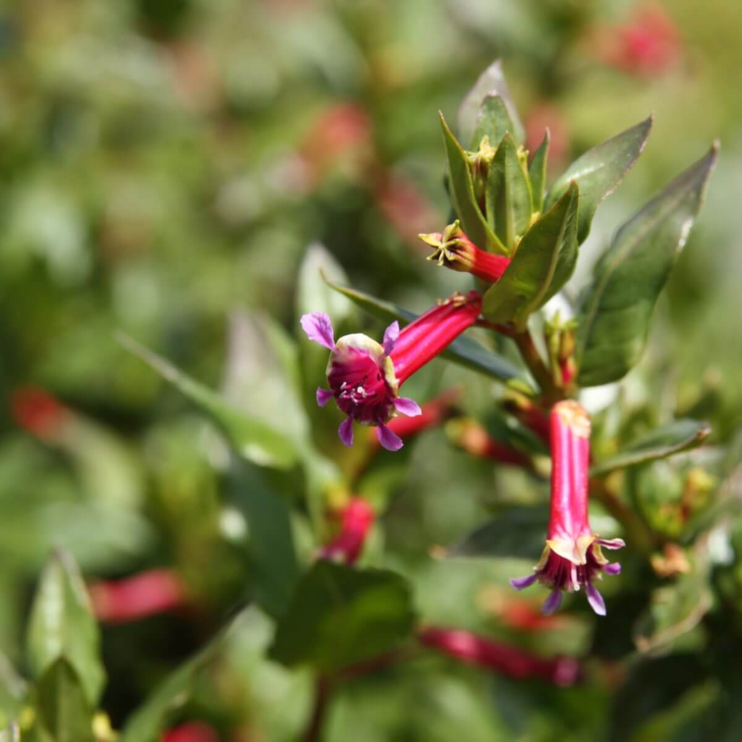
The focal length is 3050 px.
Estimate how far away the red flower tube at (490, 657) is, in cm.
49.1
